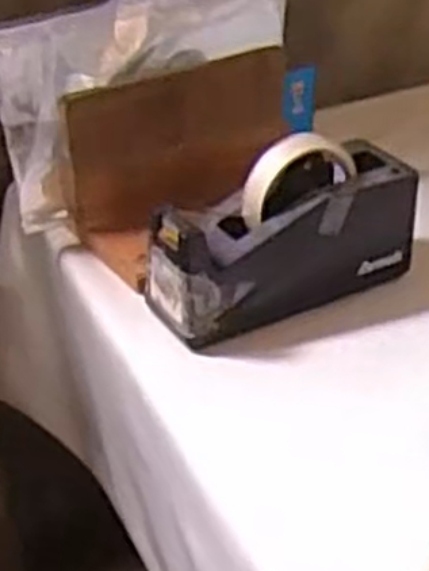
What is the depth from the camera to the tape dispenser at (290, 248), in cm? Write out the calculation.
Opposite edges: (143, 295), (417, 193)
True span across the view: about 21.9 cm
Span in pixels = sqrt((417 - 143)^2 + (295 - 193)^2) = 292 px
Focal length: about 1000 px
Distance from the camera = focal length * true span / span in pixels = 1000 * 21.9 / 292 = 75.0 cm
